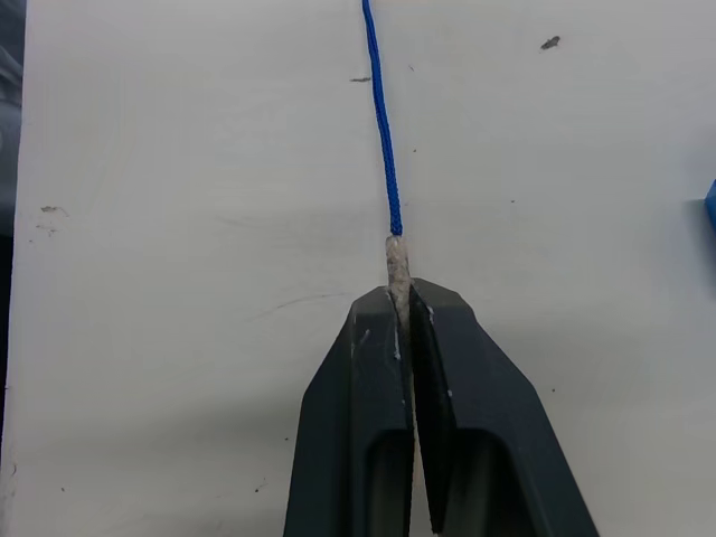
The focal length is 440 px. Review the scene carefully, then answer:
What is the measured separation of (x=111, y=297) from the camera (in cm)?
11.3

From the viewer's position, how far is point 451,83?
131 millimetres

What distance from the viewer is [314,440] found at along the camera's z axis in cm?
6.3

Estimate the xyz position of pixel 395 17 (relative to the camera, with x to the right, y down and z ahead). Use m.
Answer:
(0.012, -0.078, 0.137)

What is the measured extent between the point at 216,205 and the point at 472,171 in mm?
72

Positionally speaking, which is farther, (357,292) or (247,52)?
(247,52)

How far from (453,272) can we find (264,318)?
0.164 ft

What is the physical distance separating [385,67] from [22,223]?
11.2 centimetres

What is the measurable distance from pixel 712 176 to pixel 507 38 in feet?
0.241

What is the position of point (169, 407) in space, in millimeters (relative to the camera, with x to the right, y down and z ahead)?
(-45, 34, 105)

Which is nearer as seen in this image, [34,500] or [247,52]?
[34,500]

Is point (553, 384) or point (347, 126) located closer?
point (553, 384)

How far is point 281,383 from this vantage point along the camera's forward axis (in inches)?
4.20

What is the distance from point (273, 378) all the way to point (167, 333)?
30mm

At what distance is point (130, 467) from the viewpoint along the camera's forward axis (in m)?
0.101

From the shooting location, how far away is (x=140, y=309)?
112 millimetres

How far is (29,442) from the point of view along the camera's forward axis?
0.103m

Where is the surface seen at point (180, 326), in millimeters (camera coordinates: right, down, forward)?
(-45, 16, 111)

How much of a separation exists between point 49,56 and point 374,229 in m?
0.117

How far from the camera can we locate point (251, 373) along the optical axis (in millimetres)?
107

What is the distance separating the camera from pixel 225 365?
10.8 centimetres
